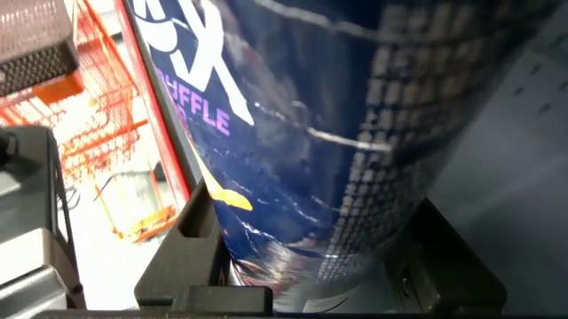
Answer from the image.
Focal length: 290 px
[INFO] distance camera to point [16, 287] (millimeters): 319
[INFO] point [540, 270] observed depth (millimeters): 210
[INFO] point [52, 39] camera distance (millimeters): 541
[INFO] estimated 3D distance, point [540, 270] to point [16, 287] (millimeters): 487
[INFO] point [122, 249] distance from lens (millimeters): 1142
[INFO] point [18, 144] observed depth (millimeters): 428
